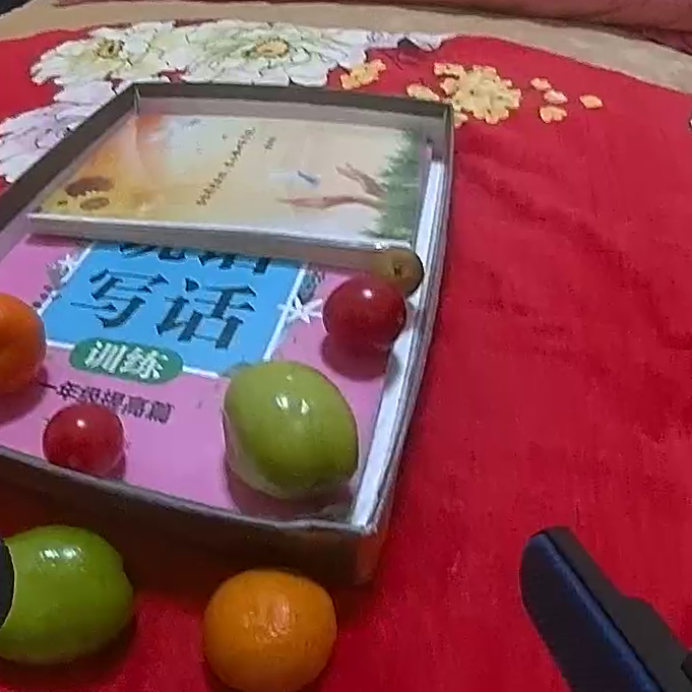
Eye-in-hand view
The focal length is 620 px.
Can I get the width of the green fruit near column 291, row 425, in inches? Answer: roughly 1.6 inches
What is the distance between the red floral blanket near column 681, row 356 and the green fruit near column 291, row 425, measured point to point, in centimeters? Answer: roughly 18.1 centimeters
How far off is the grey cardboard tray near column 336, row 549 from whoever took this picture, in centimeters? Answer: roughly 16.7 centimeters
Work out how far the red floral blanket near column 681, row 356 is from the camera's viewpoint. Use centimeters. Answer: roughly 23.1 centimeters
